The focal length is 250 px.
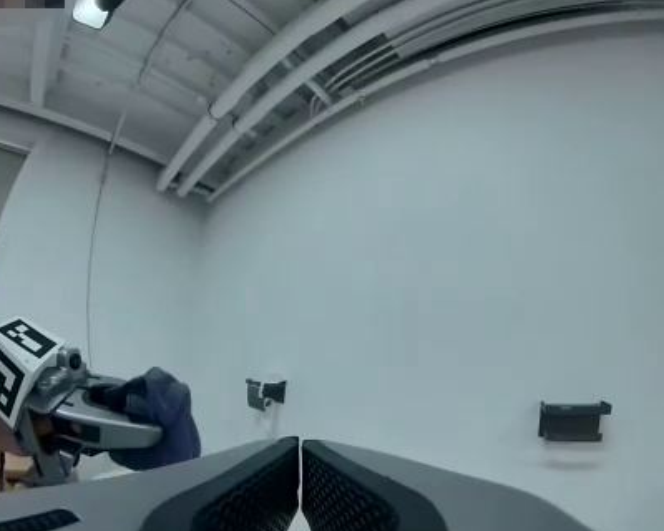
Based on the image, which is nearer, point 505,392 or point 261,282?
point 505,392

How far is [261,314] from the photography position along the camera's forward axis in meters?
1.23

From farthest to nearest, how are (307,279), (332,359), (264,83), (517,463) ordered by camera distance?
1. (264,83)
2. (307,279)
3. (332,359)
4. (517,463)

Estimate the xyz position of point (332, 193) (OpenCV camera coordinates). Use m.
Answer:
(0.007, -0.343, 1.196)

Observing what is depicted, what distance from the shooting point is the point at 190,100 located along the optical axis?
55.21 inches

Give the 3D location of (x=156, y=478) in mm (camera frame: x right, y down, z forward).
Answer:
(-51, 61, 46)

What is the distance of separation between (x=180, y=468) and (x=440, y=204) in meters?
0.96

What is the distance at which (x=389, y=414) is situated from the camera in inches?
27.99

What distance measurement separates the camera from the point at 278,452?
0.07m

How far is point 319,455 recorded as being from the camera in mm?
73

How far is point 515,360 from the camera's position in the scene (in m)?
0.58

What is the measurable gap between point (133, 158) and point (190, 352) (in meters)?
1.62

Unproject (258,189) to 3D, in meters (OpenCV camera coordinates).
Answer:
(-0.484, -0.519, 1.639)

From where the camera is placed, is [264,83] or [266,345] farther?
[264,83]

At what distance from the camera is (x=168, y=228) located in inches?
68.55

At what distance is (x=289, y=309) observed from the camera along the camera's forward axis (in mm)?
1124

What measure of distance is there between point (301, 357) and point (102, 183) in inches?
74.01

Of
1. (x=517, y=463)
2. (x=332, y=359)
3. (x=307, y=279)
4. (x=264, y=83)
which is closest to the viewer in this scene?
(x=517, y=463)

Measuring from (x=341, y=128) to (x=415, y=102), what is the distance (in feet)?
1.34

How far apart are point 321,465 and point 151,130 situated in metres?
2.25

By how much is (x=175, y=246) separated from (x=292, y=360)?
1412mm

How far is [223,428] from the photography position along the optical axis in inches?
44.49

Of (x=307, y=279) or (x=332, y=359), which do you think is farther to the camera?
(x=307, y=279)
